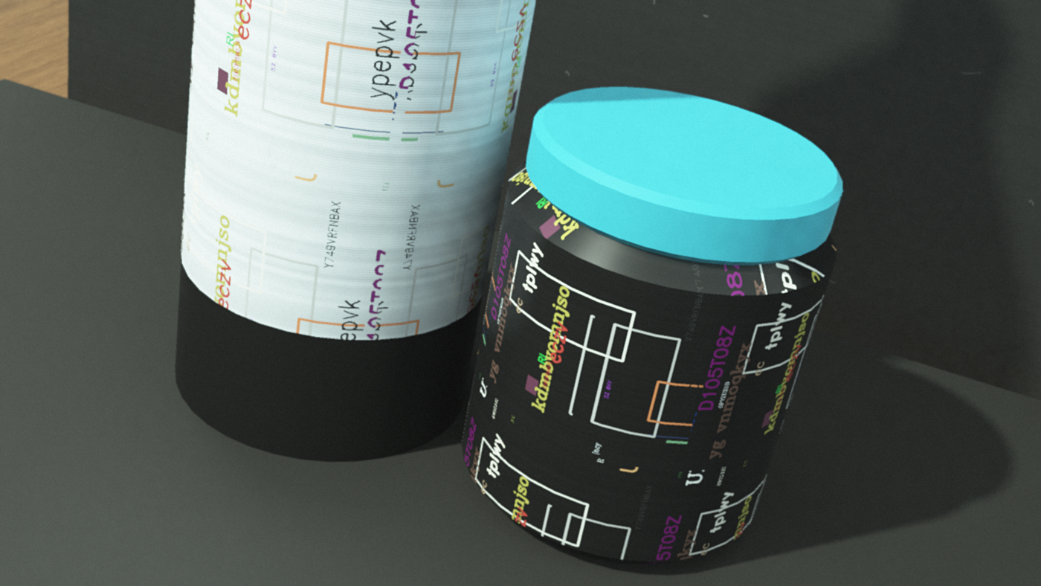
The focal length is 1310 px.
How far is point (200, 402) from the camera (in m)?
0.371
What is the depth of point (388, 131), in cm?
32.0
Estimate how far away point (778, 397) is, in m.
0.334
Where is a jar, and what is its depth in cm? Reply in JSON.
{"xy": [647, 321], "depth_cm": 30.8}
